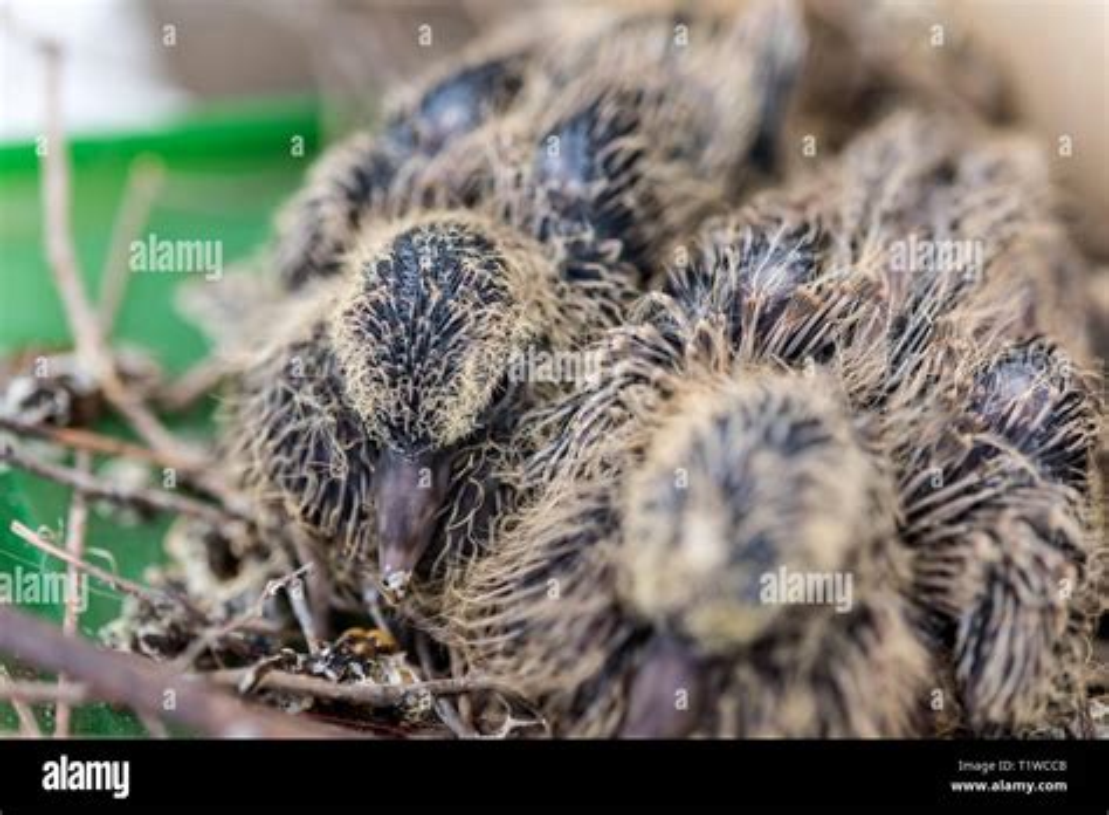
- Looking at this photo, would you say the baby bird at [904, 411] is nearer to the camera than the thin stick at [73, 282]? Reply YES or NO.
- YES.
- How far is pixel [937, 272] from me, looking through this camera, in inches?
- Approximately 9.0 inches.
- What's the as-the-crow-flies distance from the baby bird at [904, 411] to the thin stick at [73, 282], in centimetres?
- Approximately 12.1 centimetres.
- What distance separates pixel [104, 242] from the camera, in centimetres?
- Approximately 29.7 centimetres.
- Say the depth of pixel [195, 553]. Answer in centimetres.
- Approximately 24.8 centimetres.
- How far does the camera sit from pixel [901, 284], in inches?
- Approximately 8.9 inches.
